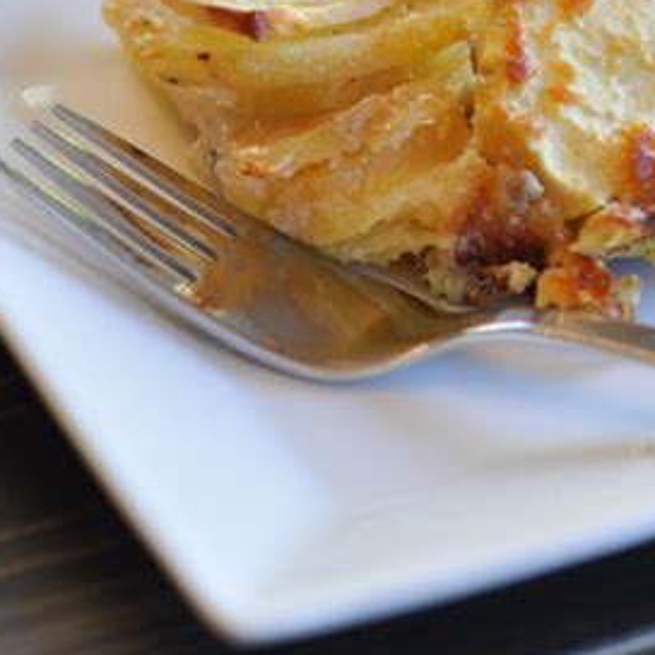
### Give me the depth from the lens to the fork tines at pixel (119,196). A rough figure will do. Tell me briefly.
45 cm, roughly.

